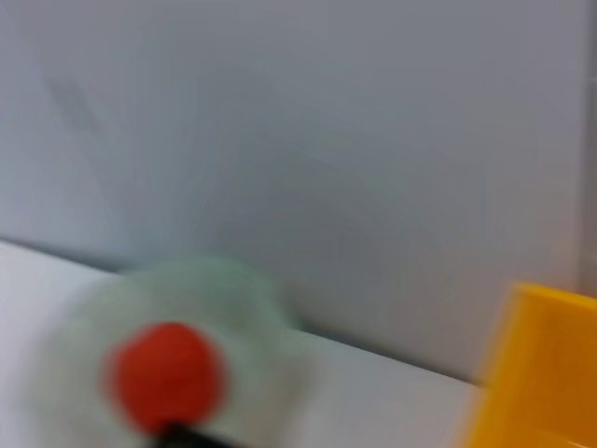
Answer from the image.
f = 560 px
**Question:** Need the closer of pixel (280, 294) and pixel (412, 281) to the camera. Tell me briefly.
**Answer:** Looks like pixel (412, 281).

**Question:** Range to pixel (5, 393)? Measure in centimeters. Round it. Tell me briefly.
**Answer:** Maybe 51 centimetres.

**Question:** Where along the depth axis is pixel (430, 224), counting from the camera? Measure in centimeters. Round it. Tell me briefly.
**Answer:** 38 centimetres or so.

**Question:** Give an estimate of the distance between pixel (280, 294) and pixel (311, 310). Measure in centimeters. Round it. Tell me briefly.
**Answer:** Looks like 3 centimetres.

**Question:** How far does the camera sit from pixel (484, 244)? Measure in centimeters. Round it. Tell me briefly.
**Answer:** 36 centimetres.

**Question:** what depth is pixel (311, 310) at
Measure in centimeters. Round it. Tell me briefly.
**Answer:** About 51 centimetres.

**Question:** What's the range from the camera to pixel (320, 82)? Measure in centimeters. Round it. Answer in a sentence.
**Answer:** It's 35 centimetres away.

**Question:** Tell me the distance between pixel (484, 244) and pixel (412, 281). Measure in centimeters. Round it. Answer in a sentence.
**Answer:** My estimate is 7 centimetres.

